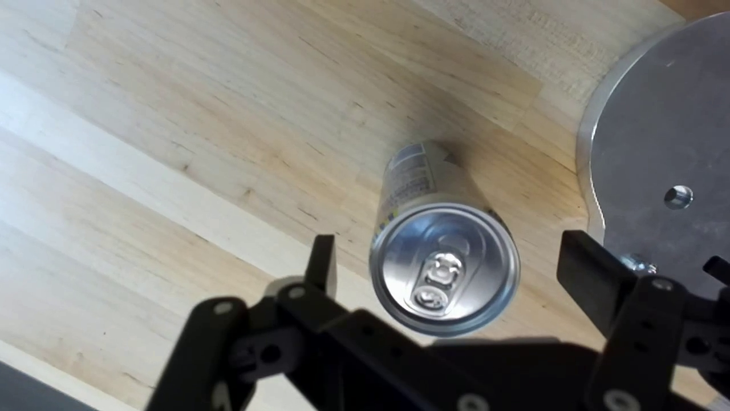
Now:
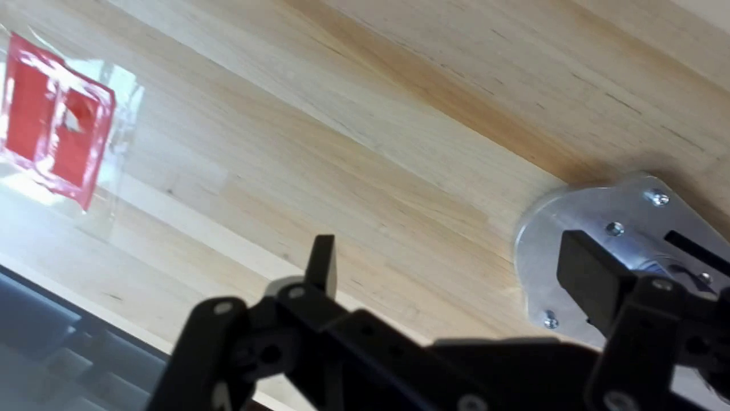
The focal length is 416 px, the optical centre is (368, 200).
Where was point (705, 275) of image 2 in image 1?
out of view
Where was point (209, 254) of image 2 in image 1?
[49, 168]
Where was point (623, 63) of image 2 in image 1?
out of view
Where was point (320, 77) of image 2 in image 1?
out of view
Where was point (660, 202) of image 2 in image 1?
out of view
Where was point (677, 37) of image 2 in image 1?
out of view
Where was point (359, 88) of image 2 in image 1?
out of view
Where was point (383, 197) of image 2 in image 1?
[358, 49]
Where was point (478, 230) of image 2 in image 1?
[521, 112]
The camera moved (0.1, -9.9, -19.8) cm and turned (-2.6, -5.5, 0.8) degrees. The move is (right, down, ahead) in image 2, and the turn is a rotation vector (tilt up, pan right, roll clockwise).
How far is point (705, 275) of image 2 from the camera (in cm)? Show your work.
In image 1: out of view, so can't triangulate
Depth ≈ 40.2 cm
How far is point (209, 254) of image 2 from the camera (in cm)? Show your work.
In image 1: (49, 168)
Lens distortion: small
Corrected for the turn = (49, 168) rotated by (2.6, 5.5, -0.8) degrees = (107, 156)
Parallax in x = 107 − 209 = -102 px
Pixels from centre = 107 − 368 = -261 px
Depth = (focal length × move right − pixels from centre × move ahead) ÷ parallax = (416 × 0.1 − (-261) × (-19.8)) ÷ (-102) = (41.6 − 5167.8) ÷ (-102) = -5126.2 ÷ (-102) = 50.3 cm
